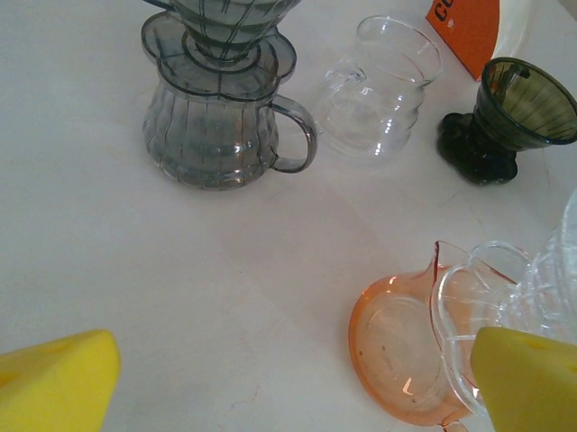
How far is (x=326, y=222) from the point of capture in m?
0.303

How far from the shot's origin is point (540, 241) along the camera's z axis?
0.354 meters

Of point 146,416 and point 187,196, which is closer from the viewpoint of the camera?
point 146,416

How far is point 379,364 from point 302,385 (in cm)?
5.9

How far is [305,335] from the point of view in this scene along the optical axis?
25.4 cm

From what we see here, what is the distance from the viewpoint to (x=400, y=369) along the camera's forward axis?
0.258 meters

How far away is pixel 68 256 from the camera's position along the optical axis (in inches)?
9.43

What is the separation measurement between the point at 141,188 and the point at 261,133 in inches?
4.08

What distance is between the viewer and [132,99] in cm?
31.3

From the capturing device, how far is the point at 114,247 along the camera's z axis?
0.250m

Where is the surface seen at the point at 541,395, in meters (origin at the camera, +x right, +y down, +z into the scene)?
(0.050, 0.036, 0.070)

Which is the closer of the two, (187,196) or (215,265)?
(215,265)

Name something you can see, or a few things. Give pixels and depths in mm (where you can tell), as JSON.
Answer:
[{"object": "grey dripper", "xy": [221, 36], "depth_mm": 189}, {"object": "grey server", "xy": [212, 135], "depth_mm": 243}, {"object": "clear glass server", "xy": [384, 85]}]

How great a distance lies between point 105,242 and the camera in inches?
9.84

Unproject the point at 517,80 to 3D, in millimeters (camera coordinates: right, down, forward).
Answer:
(233, -137, 356)

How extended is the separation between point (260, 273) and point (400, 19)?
16.46 inches

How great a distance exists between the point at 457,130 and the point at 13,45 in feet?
1.415

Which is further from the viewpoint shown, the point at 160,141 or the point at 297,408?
the point at 160,141
